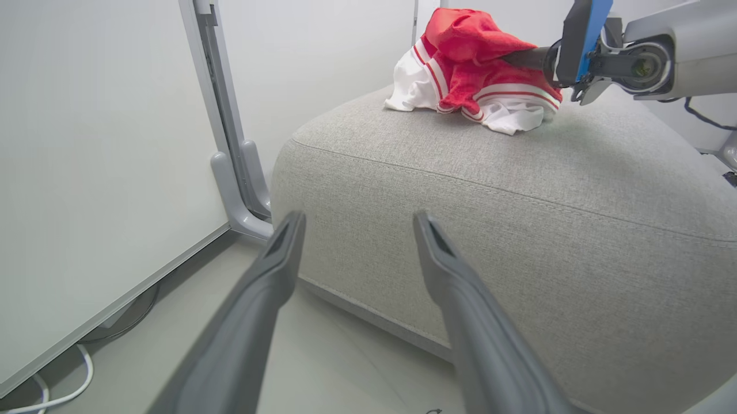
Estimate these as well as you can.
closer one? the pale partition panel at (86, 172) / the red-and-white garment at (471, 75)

red-and-white garment

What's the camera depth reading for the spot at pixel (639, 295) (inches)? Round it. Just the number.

9

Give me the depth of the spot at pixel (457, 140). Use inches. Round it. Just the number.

12

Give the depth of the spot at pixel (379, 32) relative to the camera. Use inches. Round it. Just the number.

41

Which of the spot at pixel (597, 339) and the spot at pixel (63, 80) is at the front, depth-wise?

spot at pixel (597, 339)

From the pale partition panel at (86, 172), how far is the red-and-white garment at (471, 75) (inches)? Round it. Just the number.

21

